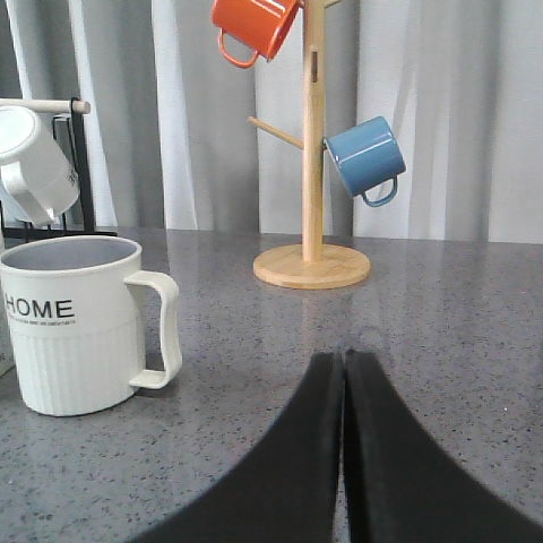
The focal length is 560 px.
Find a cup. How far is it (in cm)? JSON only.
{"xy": [72, 322], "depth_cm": 33.1}
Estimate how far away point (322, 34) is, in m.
0.55
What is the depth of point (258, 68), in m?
0.73
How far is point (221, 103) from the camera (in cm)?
76.7
